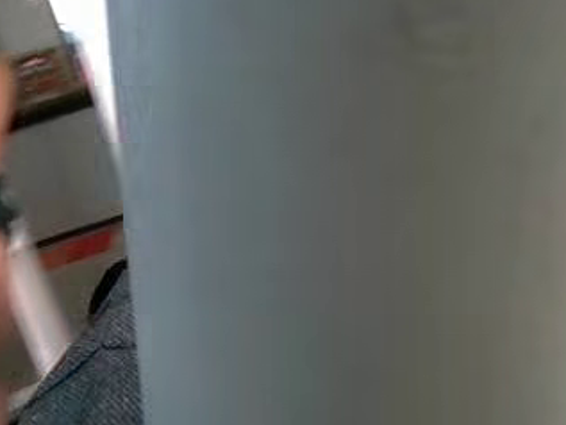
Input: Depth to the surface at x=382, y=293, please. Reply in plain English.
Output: 4.9cm, roughly.
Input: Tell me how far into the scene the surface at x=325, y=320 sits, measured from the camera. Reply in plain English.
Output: It's about 5.1cm away.
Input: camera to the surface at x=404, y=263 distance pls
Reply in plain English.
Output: About 4.8cm.
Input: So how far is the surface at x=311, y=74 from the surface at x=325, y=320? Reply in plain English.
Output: Estimated: 1.7cm.
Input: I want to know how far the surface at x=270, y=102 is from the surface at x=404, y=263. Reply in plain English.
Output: Close to 1.4cm.
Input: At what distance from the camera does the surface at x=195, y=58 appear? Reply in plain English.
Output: The surface at x=195, y=58 sits about 4.6cm away.
